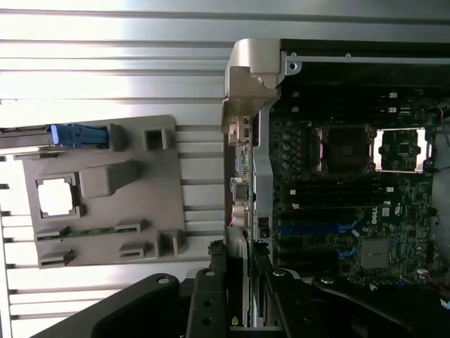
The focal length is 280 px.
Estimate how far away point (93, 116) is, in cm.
39.8
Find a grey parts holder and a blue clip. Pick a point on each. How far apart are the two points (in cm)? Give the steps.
Grey parts holder: pixel (121, 214), depth: about 40.5 cm
Blue clip: pixel (74, 134), depth: about 26.2 cm
Gap in the image plane: about 9.8 cm
Depth gap = 40.5 - 26.2 = 14.3 cm
Straight-line distance = sqrt(gap in the image plane^2 + depth gap^2) = sqrt(9.8^2 + 14.3^2) = 17.3 cm
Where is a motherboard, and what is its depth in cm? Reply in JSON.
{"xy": [352, 151], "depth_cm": 40.8}
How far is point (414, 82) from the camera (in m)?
0.363
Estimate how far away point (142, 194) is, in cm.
40.6
